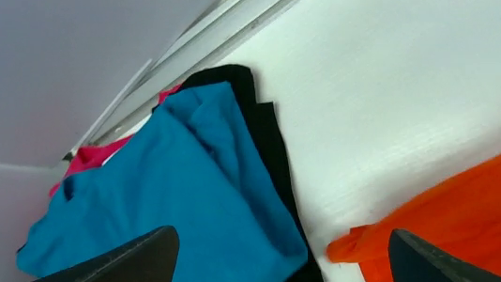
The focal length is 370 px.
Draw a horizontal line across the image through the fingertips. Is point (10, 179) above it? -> Yes.
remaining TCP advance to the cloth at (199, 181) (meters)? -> ~0.13 m.
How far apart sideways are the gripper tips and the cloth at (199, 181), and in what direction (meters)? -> 0.08 m left.
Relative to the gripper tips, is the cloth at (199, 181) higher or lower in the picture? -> Higher.
